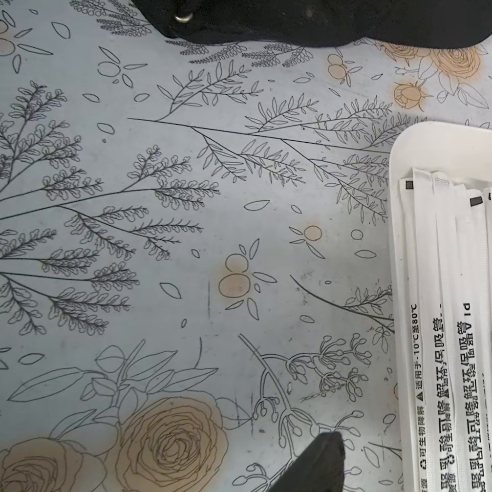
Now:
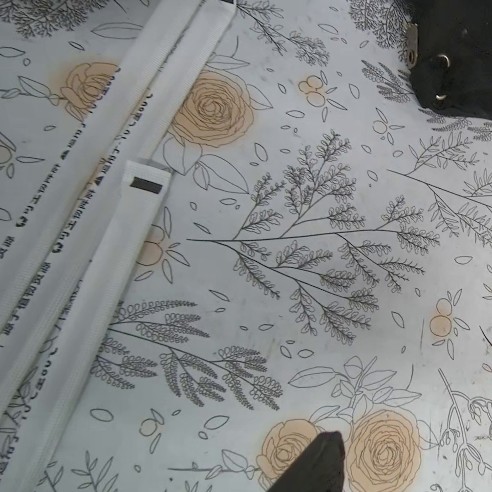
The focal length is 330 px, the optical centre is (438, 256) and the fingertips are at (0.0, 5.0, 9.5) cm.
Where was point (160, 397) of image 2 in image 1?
out of view
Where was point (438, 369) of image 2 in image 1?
[239, 334]
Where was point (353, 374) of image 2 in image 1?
[112, 367]
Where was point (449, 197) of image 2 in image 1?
[226, 137]
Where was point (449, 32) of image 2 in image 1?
out of view
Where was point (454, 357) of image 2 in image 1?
[259, 317]
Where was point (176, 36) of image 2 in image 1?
out of view
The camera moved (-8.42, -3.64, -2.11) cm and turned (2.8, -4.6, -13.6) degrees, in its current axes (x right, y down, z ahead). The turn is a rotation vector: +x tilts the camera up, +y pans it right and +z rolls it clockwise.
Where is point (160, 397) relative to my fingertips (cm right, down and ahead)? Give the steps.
Match in image 1: out of view, so can't triangulate
Estimated depth ≈ 13.4 cm
Right of the camera ≈ -11.3 cm
Down from the camera ≈ 5.4 cm
From the fingertips = (right, down, depth) - fingertips = (-11.3, 5.4, 13.4) - (0.0, 5.0, 9.5) = (-11.3, 0.4, 3.9) cm
Between the fingers? no
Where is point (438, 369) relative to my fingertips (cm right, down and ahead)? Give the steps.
Match in image 1: (239, 334)
Lens distortion: small
Without the rotation = (239, 334) rotated by (-2.8, 4.6, 13.6) degrees = (258, 303)
Disparity in x = 258 - 438 = -180 px
Pixels from centre = 258 - 438 = -180 px
Depth = (focal length · move right - pixels from centre · move ahead) / disparity = (330 · (-8.42) - (-180) · (-2.11)) / (-180) = (-2778.6 - 379.8) / (-180) = -3158.4 / (-180) = 17.5 cm
Right of the camera ≈ 0.0 cm
Down from the camera ≈ 5.6 cm
From the fingertips = (right, down, depth) - fingertips = (0.0, 5.6, 17.5) - (0.0, 5.0, 9.5) = (0.0, 0.6, 8.0) cm
Between the fingers? no
